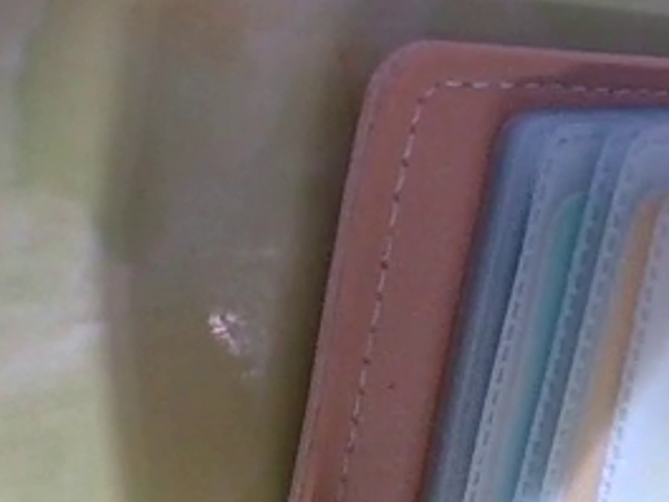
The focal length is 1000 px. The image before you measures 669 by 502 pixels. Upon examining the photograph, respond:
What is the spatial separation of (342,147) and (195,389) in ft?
0.08

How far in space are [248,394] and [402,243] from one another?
18 mm

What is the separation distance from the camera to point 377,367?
0.09 metres

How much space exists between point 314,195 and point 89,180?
2.0 centimetres

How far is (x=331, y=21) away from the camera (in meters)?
0.08

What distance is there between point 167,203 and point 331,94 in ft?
0.05

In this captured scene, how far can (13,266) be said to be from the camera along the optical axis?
0.226ft

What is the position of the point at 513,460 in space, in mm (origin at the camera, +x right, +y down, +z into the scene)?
(17, 20, 97)

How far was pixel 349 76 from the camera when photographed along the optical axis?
0.261 ft

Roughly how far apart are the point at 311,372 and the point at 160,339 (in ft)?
0.05

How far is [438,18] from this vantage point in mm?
83

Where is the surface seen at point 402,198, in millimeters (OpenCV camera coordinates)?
(6, -4, 83)

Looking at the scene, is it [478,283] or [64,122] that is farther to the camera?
[478,283]

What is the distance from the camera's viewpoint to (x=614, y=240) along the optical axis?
0.09 meters

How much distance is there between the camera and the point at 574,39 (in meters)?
0.09

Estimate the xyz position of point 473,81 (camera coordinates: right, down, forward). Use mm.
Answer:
(12, -14, 84)

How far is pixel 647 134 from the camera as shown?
0.302 ft

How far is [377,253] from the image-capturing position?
8.3cm

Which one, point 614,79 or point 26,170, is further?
point 614,79
